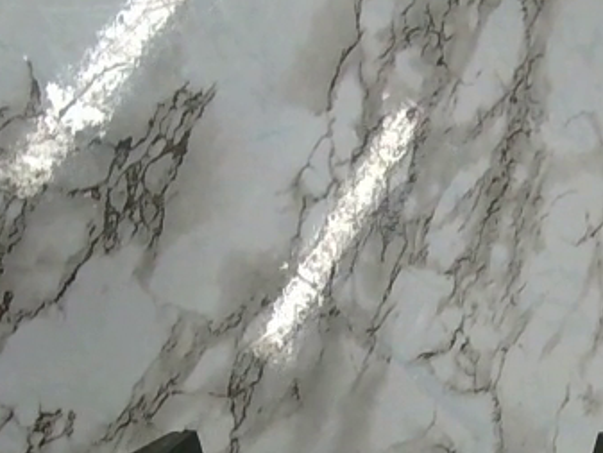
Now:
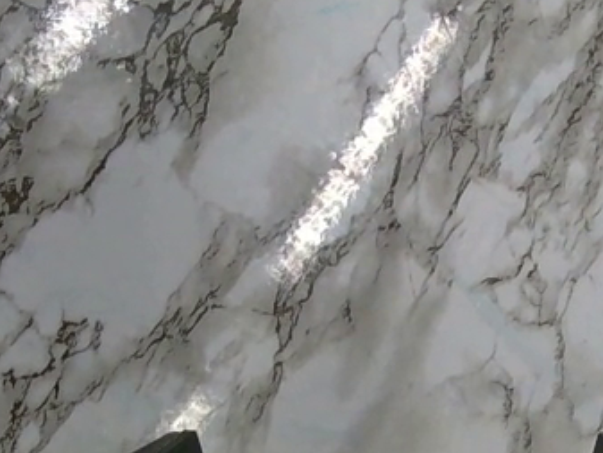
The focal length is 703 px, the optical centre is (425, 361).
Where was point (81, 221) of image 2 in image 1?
[55, 325]
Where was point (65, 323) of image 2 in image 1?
[41, 414]
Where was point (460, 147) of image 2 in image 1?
[390, 241]
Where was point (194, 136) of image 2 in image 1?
[152, 248]
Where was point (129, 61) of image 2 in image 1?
[95, 190]
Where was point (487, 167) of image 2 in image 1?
[416, 256]
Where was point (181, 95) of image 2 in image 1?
[140, 215]
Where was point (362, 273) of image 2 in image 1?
[307, 355]
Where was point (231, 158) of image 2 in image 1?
[185, 264]
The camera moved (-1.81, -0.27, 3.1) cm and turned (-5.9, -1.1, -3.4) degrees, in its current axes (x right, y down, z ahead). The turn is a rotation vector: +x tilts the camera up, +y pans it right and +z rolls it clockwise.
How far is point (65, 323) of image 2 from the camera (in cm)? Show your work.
In image 1: (41, 414)
Lens distortion: small
With the camera's turn undone = (41, 414) rotated by (5.9, 1.1, 3.4) degrees = (58, 319)
Shift in x = 58 − 65 = -7 px, too small to triangulate
Depth ≈ 19.5 cm
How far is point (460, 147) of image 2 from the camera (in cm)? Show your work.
In image 1: (390, 241)
Lens distortion: small
With the camera's turn undone = (390, 241) rotated by (5.9, 1.1, 3.4) degrees = (412, 164)
Shift in x = 412 − 460 = -48 px
Pixels from centre = 412 − 425 = -13 px
Depth = (focal length × move right − pixels from centre × move ahead) ÷ shift = (703 × (-1.81) − (-13) × 3.1) ÷ (-48) = (-1272.43 − (-40.3)) ÷ (-48) = -1232.13 ÷ (-48) = 25.7 cm
